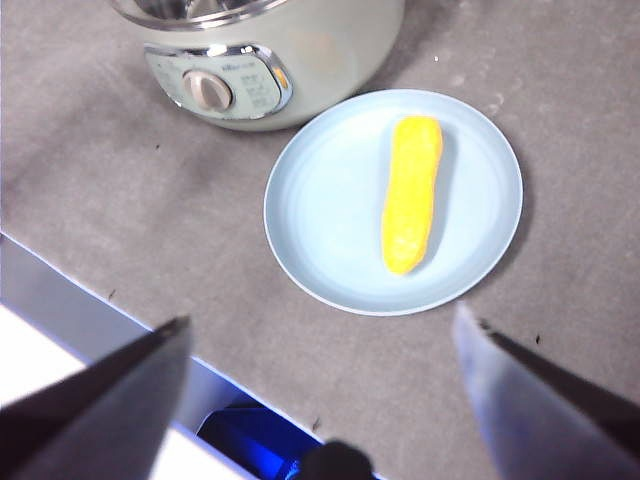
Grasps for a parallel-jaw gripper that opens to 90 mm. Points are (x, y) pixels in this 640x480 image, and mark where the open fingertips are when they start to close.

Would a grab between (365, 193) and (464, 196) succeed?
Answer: Yes

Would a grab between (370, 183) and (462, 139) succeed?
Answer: Yes

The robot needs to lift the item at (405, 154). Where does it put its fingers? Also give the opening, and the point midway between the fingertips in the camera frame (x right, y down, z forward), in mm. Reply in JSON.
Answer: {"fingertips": [[377, 202], [449, 205]], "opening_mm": 57, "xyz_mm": [67, -28, 358]}

